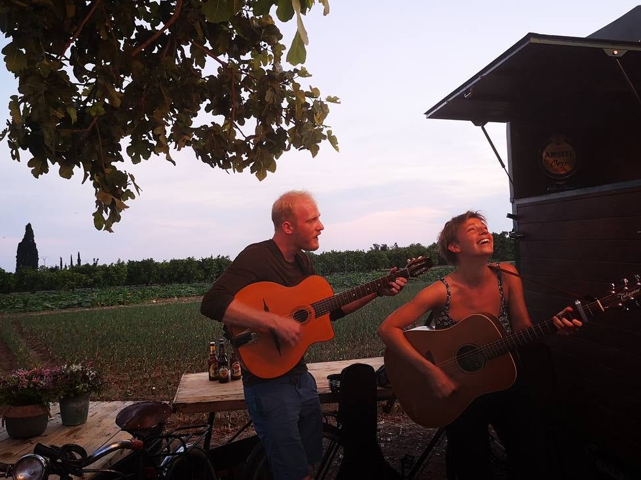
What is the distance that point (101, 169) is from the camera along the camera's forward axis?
15.0 ft

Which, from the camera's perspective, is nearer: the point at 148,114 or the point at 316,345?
the point at 148,114

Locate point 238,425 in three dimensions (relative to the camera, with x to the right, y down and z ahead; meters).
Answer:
(-1.15, 2.58, 7.30)

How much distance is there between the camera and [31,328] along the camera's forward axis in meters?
17.4

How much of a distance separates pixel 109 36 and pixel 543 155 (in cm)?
414

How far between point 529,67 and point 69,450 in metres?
4.31

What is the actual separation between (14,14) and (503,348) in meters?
3.84

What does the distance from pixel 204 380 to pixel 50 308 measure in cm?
2338

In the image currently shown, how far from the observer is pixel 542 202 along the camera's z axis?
4.97 metres

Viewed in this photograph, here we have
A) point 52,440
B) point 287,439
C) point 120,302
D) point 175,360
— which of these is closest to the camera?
point 287,439

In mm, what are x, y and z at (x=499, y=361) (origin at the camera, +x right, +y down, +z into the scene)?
(1162, 793, 3450)

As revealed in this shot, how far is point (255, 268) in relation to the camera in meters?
3.41

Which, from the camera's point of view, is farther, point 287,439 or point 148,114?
point 148,114

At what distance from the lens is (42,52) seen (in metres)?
3.62

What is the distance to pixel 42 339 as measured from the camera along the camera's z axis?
14.9 m

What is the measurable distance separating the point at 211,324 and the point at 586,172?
11239 mm

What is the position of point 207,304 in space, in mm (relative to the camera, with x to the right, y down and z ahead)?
(-696, 400, 3258)

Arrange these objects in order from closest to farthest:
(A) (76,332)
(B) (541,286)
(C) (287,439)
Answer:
(C) (287,439), (B) (541,286), (A) (76,332)

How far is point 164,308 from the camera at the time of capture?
66.5 feet

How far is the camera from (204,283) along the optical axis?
25723mm

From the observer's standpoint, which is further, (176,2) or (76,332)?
(76,332)

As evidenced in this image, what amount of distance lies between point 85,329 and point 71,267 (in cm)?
1636

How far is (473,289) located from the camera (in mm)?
3770
